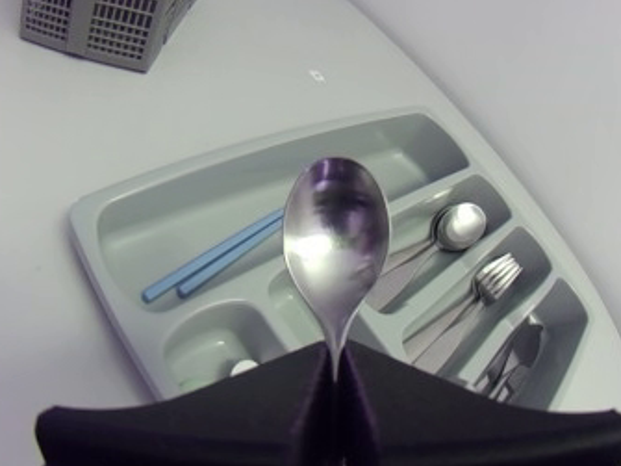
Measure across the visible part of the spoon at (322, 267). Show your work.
Physical span ≈ 2.3 cm
Opposite edges: (288, 267), (380, 267)
Span in pixels = 380 − 288 = 92 px
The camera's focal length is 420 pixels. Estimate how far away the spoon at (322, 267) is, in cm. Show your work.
Depth = focal length × physical span ÷ span in pixels = 420 × 2.3 ÷ 92 = 10.5 cm
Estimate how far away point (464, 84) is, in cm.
63.2
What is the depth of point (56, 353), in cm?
17.9
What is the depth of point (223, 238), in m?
0.276
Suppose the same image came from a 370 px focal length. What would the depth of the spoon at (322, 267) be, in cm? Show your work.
Depth = focal length × physical span ÷ span in pixels = 370 × 2.3 ÷ 92 = 9.2 cm
